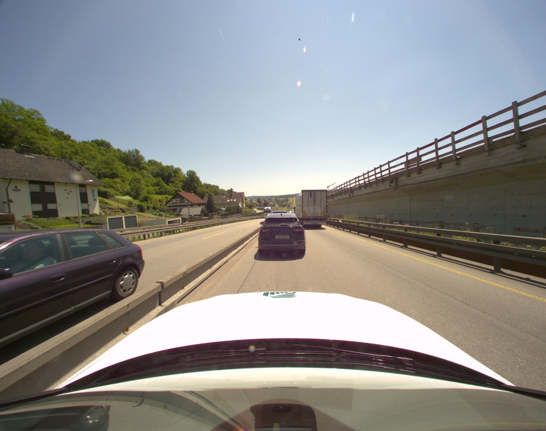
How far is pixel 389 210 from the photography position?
753 inches

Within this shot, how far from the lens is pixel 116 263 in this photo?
3644 millimetres

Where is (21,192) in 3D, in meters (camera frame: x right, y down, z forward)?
(-34.90, -2.93, 27.89)

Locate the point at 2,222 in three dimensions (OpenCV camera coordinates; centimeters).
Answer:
(-2783, 86, 2073)

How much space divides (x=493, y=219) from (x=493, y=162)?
2.90 m

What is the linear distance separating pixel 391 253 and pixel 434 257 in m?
1.32

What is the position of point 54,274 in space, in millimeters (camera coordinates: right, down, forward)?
(-2923, 785, 2686)

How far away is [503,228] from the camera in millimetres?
9375

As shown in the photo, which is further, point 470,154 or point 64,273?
point 470,154

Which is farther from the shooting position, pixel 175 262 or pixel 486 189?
pixel 486 189

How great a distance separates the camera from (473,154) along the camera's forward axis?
950cm

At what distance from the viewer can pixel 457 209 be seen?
38.4 ft

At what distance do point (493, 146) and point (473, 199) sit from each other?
3131 millimetres

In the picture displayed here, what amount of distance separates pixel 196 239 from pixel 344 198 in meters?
22.3

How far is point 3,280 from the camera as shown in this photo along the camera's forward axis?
233cm

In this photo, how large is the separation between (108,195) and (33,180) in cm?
3040

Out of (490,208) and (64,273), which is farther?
(490,208)

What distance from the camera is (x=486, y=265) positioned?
588cm

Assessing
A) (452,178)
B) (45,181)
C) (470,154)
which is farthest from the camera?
(45,181)

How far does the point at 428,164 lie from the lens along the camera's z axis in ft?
40.6

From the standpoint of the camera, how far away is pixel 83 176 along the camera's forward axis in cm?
3701

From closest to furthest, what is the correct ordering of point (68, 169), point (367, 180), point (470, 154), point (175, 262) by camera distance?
point (175, 262) → point (470, 154) → point (367, 180) → point (68, 169)

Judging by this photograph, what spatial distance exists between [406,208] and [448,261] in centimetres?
1143
